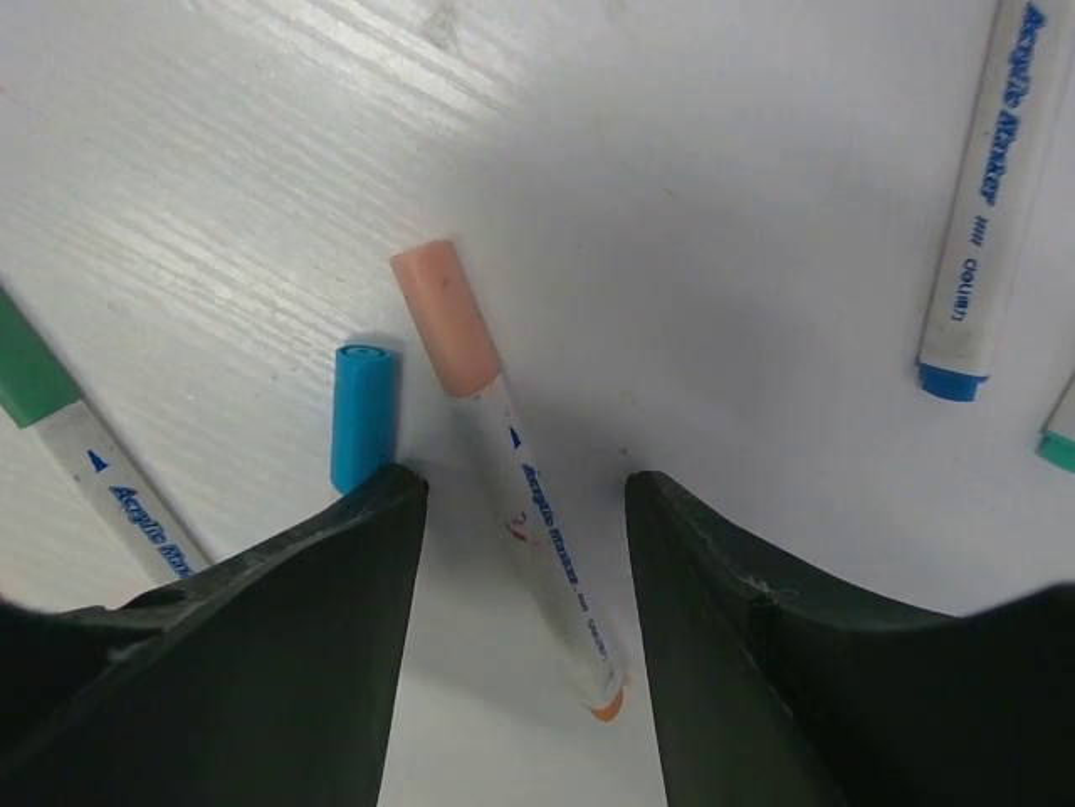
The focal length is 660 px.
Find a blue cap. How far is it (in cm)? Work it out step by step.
Location: (367, 370)
Edges: (332, 418), (398, 421)
Span in the image = sqrt((398 - 332)^2 + (421 - 418)^2) = 66 px
Physical span ≈ 1.4 cm
Distance = focal length * physical span / span in the image = 660 * 1.4 / 66 = 14.0 cm
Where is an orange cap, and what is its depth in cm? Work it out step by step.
Location: (454, 332)
Edges: (419, 247), (478, 390)
Span in the image = sqrt((478 - 419)^2 + (390 - 247)^2) = 155 px
Physical span ≈ 3.1 cm
Distance = focal length * physical span / span in the image = 660 * 3.1 / 155 = 13.2 cm
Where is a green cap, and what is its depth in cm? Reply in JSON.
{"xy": [39, 385], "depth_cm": 13.6}
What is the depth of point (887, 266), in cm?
13.4
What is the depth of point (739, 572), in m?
0.084
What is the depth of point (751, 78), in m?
0.122
